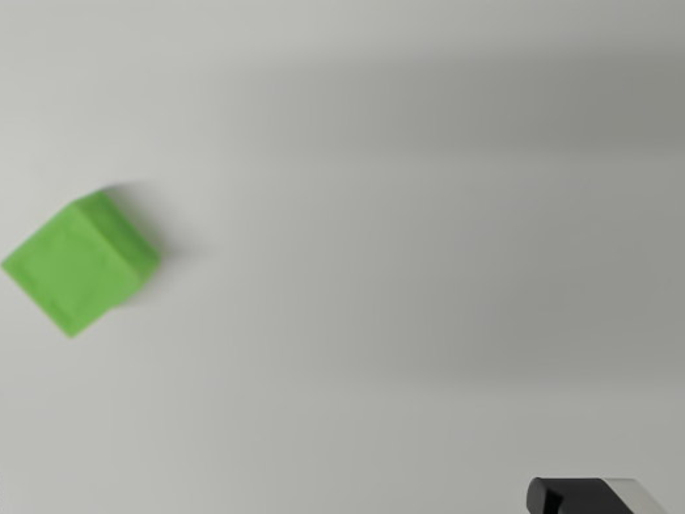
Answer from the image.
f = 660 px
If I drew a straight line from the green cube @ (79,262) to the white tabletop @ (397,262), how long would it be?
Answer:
That's roughly 0.185 m.
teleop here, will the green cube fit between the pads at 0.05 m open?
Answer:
No.
